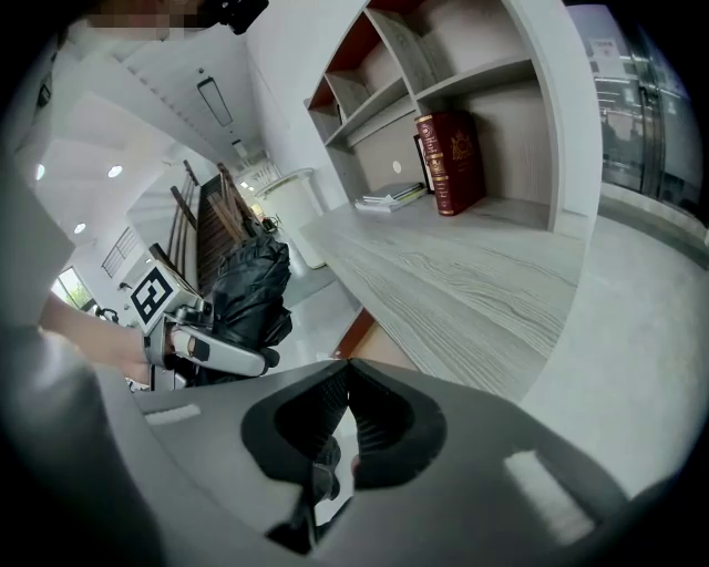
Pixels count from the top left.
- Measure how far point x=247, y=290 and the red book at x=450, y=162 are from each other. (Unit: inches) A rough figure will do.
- Around 17 inches
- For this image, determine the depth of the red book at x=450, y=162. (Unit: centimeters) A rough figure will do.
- Around 28 centimeters
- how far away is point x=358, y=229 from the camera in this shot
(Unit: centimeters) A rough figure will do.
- Around 50 centimeters
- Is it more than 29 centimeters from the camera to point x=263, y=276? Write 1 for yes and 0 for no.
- 0
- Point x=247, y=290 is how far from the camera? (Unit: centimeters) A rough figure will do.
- Around 18 centimeters
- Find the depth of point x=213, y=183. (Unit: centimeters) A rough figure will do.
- Around 375 centimeters
